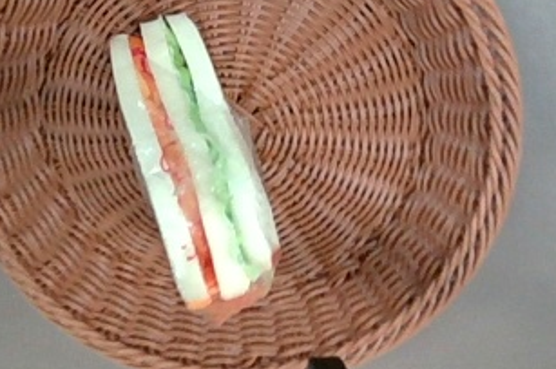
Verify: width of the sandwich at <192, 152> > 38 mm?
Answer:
Yes
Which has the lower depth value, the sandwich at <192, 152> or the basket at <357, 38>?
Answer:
The sandwich
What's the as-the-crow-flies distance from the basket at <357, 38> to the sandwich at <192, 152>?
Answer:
117 mm
